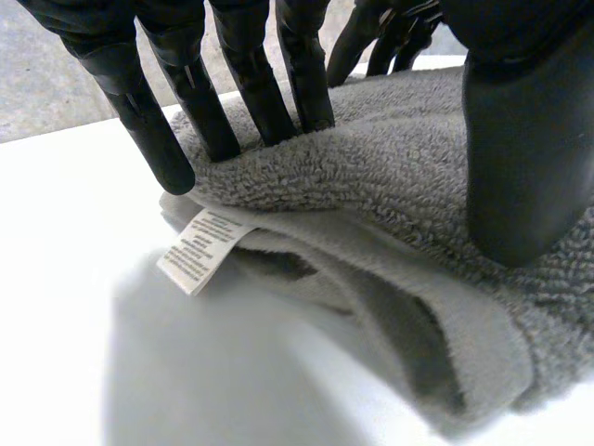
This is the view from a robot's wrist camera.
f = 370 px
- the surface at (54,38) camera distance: 51.0 centimetres
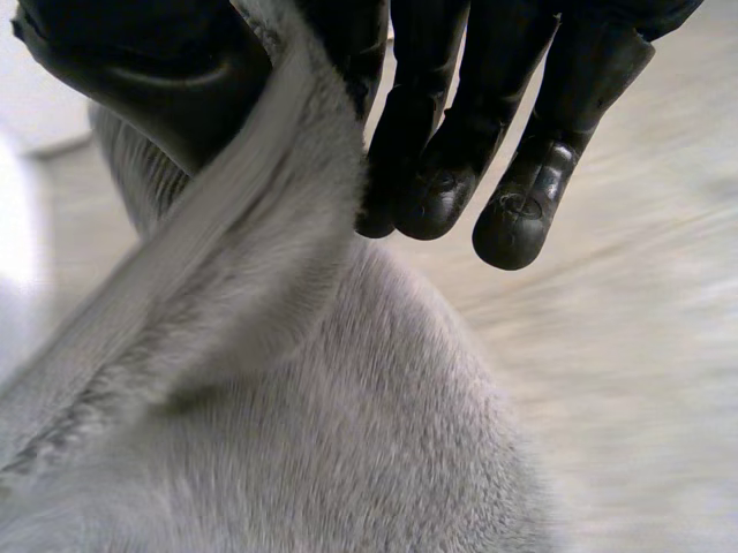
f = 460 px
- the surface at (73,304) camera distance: 69.6 centimetres
